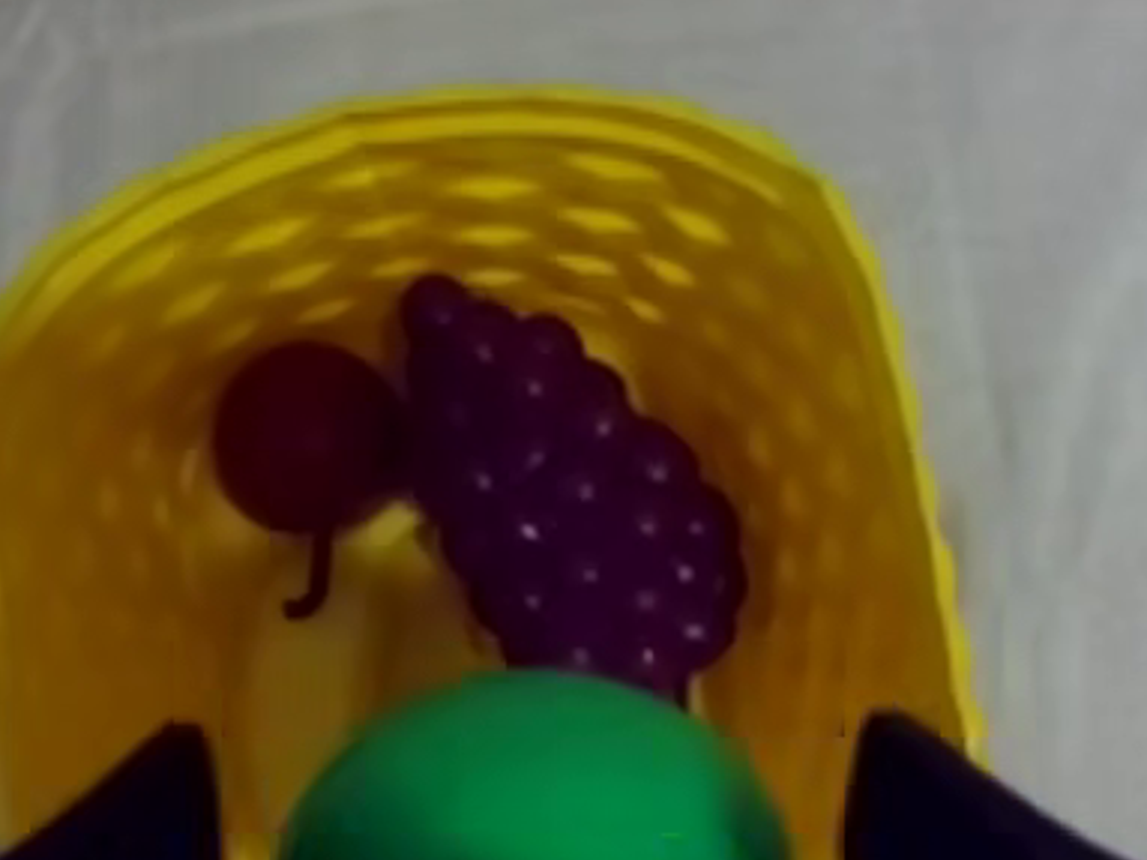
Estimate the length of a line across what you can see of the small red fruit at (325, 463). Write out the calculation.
True size ~ 4.9 cm
Endpoints: (239, 507), (400, 426)
Apparent size = sqrt((400 - 239)**2 + (507 - 426)**2) = 180 px
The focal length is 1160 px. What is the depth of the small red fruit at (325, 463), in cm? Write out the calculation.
Distance from the camera = focal length * true size / apparent size = 1160 * 4.9 / 180 = 31.6 cm
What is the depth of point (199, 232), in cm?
26.1
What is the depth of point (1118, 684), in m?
0.323
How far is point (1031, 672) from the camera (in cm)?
32.4
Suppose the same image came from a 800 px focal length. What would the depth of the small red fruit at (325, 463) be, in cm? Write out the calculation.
Distance from the camera = focal length * true size / apparent size = 800 * 4.9 / 180 = 21.8 cm
